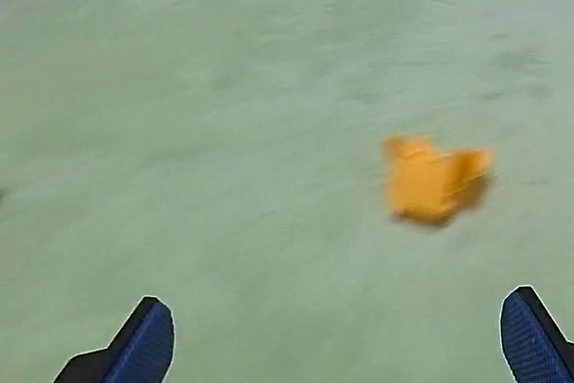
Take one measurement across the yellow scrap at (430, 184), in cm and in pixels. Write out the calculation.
Physical size ≈ 3.7 cm
Opposite edges: (422, 224), (439, 145)
Size in pixels = √((439 - 422)² + (224 - 145)²) = 81 px
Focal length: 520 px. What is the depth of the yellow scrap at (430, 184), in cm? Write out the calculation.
Distance from the camera = focal length × physical size / size in pixels = 520 × 3.7 / 81 = 23.8 cm
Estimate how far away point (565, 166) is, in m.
0.256
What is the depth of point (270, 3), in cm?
44.8
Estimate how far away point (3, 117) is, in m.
0.343
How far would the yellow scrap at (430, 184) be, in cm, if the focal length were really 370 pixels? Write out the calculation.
Distance from the camera = focal length × physical size / size in pixels = 370 × 3.7 / 81 = 16.9 cm
